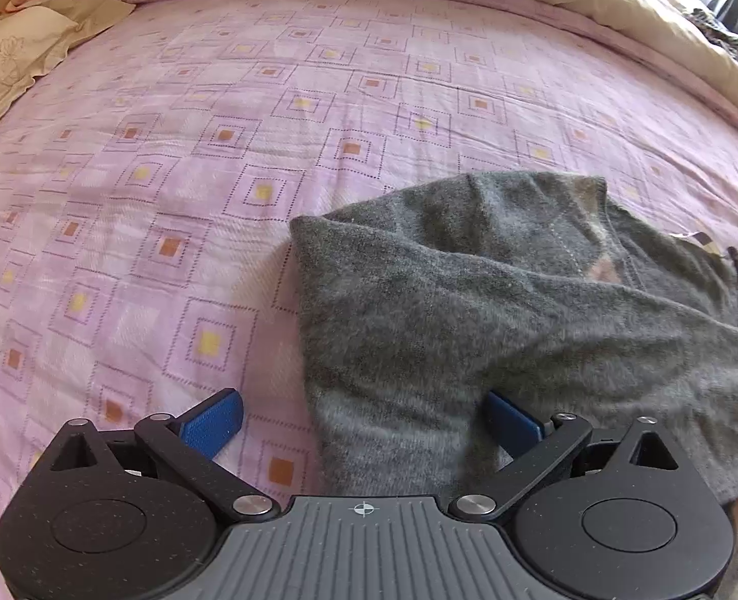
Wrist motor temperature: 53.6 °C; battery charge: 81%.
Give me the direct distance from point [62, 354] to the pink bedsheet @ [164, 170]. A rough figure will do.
~0.11 meters

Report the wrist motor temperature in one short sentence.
The wrist motor temperature is 53.6 °C.

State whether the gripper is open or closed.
It is open.

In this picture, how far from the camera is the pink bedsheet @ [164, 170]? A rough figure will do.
~0.17 meters

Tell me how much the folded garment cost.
I can't tell from the photo how much the garment cost.

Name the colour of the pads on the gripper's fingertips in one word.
Blue

